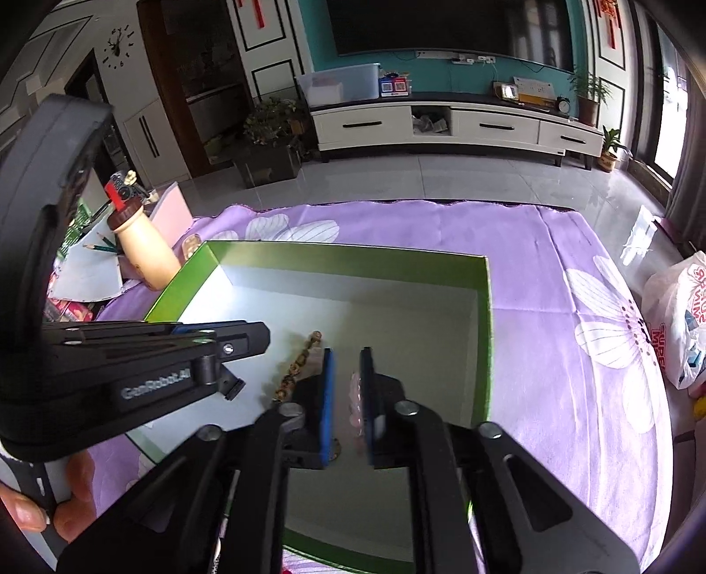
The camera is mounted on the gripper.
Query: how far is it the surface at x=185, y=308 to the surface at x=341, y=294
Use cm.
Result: 16.6 centimeters.
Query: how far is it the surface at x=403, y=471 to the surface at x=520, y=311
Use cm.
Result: 18.0 centimeters.
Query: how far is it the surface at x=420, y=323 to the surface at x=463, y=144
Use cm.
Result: 162.6 centimeters.
